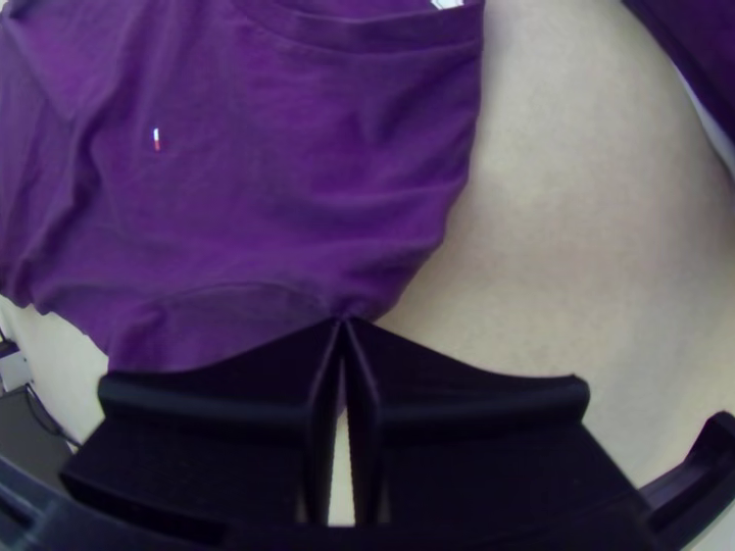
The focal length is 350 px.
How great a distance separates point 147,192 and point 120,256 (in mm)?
51

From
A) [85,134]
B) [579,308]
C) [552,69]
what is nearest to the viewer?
[552,69]

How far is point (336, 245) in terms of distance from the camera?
0.455ft

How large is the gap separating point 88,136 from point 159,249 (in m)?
0.097

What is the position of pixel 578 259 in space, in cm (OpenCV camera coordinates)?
(8.6, -0.4, 12.5)

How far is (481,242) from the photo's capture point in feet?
0.439

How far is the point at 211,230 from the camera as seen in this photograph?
0.514 feet

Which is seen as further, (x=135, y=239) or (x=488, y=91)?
(x=135, y=239)

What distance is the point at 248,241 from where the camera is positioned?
0.152 metres

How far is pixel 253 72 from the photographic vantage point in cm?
12.8

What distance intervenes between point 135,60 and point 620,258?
27.0cm

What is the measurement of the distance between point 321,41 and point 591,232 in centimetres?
13.5

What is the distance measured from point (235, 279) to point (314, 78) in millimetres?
94

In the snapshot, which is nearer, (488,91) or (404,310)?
(488,91)

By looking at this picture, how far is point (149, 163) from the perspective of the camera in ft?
0.511

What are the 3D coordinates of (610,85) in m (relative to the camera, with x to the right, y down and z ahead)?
(0.102, -0.073, 0.101)

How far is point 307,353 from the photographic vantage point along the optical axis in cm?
7.0

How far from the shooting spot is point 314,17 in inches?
4.44

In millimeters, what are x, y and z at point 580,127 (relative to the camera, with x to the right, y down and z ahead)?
(85, -55, 111)

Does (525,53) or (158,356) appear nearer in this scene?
(525,53)

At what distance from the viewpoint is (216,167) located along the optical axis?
0.147 metres

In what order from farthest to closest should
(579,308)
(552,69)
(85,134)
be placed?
(85,134), (579,308), (552,69)
